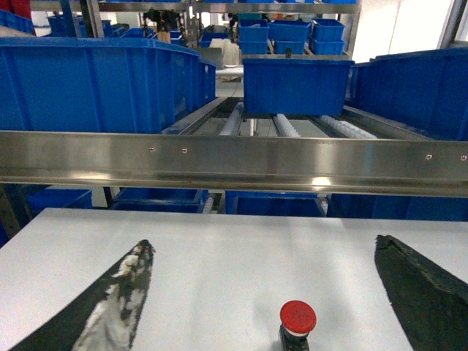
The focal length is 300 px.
- Cam-frame fingertip up/down to face the round red-capped button: down
- the round red-capped button left or right of hand: right
